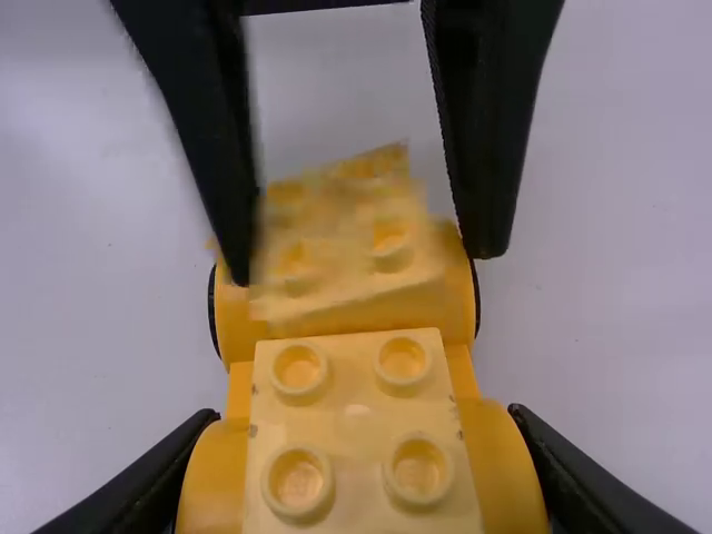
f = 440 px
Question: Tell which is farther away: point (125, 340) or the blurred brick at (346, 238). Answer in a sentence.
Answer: Comparing how far point (125, 340) and the blurred brick at (346, 238) are from the camera, the farther is point (125, 340).

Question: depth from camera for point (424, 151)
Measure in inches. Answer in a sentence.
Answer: Looking through the camera, point (424, 151) is about 6.6 inches away.

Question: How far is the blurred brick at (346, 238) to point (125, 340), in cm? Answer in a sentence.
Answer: A straight line from the blurred brick at (346, 238) to point (125, 340) would be 8.1 centimeters long.

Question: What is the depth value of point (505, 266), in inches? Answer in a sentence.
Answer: Measured from the camera, point (505, 266) is 5.2 inches away.

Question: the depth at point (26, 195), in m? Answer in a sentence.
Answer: Along the camera's viewing axis, point (26, 195) is 0.165 meters out.

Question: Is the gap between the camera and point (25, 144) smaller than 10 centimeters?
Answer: no

